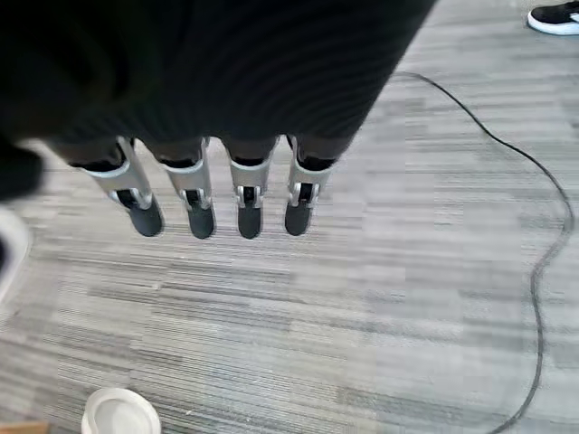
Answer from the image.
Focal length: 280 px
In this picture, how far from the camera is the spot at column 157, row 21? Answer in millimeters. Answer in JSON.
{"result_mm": 46}
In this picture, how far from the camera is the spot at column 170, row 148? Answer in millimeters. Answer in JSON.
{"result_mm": 89}
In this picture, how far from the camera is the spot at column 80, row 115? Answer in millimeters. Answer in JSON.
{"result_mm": 58}
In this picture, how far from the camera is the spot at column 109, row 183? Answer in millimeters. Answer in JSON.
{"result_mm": 100}
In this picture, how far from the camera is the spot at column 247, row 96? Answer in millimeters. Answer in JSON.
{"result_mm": 62}
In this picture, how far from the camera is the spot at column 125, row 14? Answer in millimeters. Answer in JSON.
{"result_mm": 44}
